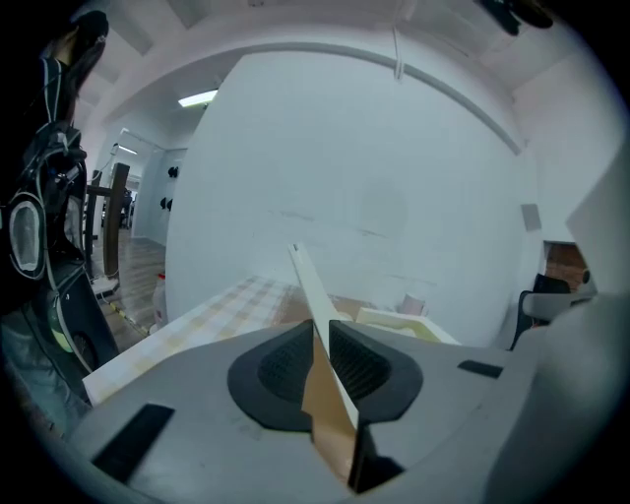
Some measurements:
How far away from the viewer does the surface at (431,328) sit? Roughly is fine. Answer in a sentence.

The photo places the surface at (431,328) at a depth of 33 cm.

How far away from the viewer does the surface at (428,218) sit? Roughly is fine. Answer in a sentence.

The photo places the surface at (428,218) at a depth of 56 cm.

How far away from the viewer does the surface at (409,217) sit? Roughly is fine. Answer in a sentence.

The photo places the surface at (409,217) at a depth of 57 cm.

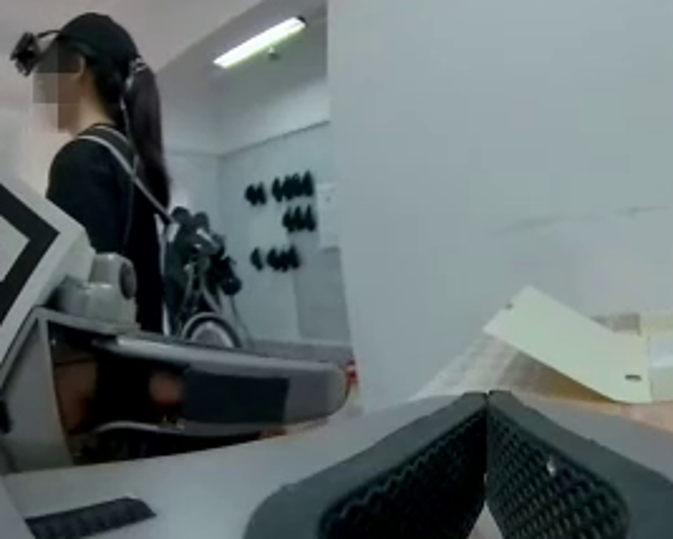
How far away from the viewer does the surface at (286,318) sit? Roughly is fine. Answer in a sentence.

The photo places the surface at (286,318) at a depth of 470 cm.

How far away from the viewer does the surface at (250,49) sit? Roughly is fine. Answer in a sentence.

The photo places the surface at (250,49) at a depth of 343 cm.

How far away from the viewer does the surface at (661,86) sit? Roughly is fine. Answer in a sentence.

The photo places the surface at (661,86) at a depth of 66 cm.

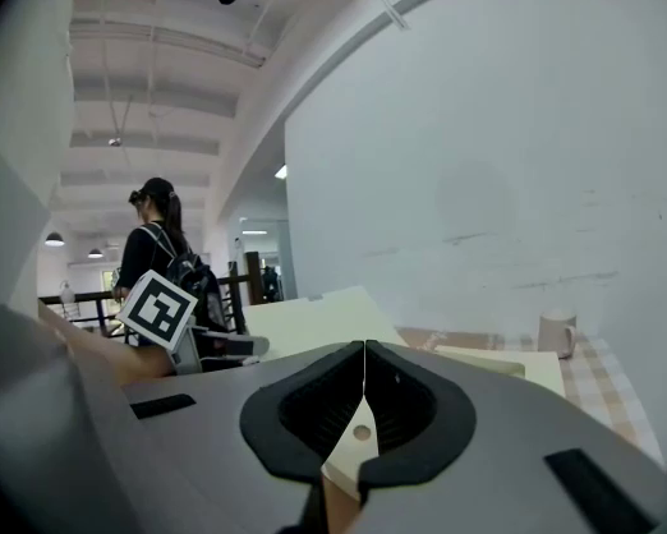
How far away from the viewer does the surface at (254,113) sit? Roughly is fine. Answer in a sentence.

The photo places the surface at (254,113) at a depth of 168 cm.

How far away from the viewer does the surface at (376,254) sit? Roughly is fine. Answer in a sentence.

The photo places the surface at (376,254) at a depth of 72 cm.

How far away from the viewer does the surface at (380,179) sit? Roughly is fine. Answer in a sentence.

The photo places the surface at (380,179) at a depth of 66 cm.

